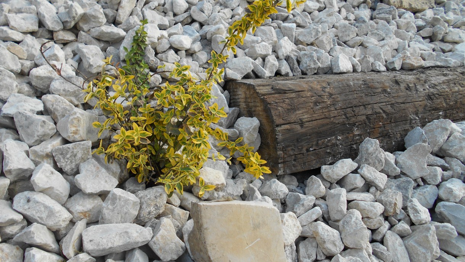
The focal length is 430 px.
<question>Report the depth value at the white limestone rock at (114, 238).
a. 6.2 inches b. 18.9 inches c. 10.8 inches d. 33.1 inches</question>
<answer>d</answer>
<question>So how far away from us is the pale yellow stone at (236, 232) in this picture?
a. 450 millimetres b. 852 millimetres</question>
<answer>b</answer>
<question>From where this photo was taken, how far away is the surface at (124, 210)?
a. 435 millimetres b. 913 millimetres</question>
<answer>b</answer>
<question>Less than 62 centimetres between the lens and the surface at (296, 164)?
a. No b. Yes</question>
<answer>a</answer>
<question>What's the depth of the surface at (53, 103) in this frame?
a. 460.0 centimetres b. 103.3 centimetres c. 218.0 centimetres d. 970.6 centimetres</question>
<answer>b</answer>
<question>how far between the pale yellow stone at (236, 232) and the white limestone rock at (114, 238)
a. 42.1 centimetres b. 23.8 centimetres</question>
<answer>b</answer>
